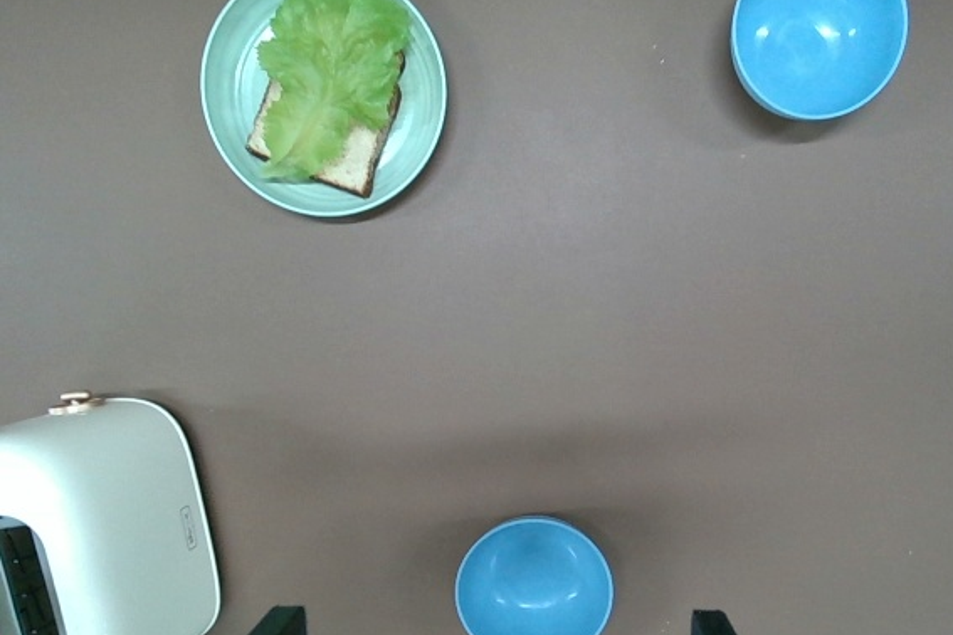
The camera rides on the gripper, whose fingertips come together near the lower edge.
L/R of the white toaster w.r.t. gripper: left
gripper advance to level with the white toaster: 28.0 cm
